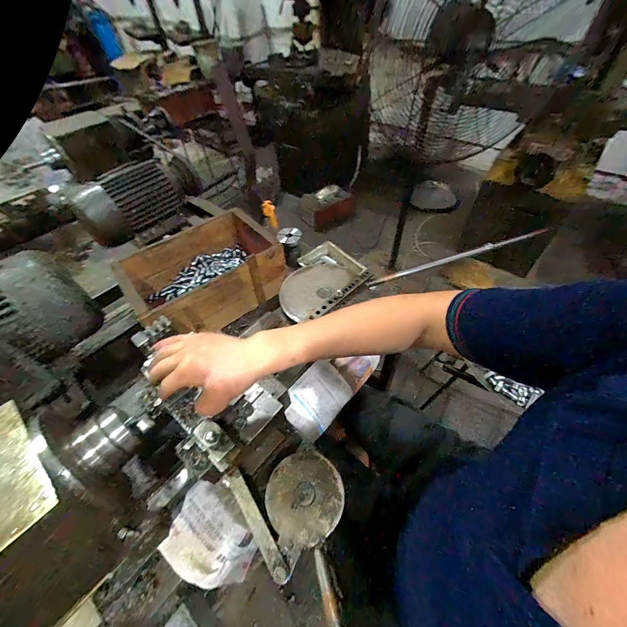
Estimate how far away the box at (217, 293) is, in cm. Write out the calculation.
Edge pixels: (135, 311), (279, 243)
True span ≈ 41.2 cm
Apparent span = sqrt((279 - 135)^2 + (311 - 243)^2) = 159 px
Focal length ≈ 290 px
Depth = focal length * true span / apparent span = 290 * 41.2 / 159 = 75.1 cm
